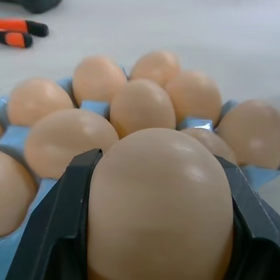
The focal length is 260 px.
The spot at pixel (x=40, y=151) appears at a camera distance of 110 mm.
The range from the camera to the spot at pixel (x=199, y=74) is 166 mm.
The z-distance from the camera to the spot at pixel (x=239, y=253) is 63 mm.
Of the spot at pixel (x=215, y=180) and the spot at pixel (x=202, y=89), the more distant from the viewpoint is the spot at pixel (x=202, y=89).
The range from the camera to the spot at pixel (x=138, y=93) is 140 mm.
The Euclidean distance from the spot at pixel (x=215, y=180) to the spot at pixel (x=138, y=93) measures 83 mm.
